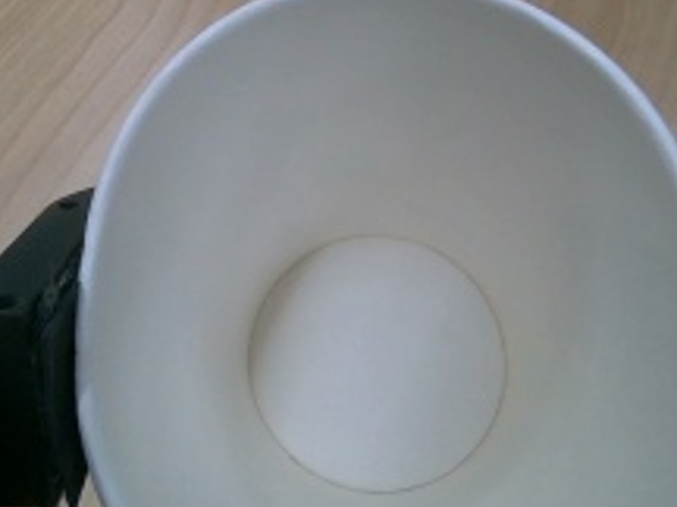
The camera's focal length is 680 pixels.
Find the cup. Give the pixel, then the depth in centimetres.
(402, 298), 12.9 cm
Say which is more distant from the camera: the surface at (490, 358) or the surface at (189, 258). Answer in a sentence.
I'd go with the surface at (490, 358).
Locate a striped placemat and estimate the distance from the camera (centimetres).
This photo doesn't show any striped placemat.
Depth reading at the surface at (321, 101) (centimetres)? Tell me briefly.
Close to 8.8 cm.
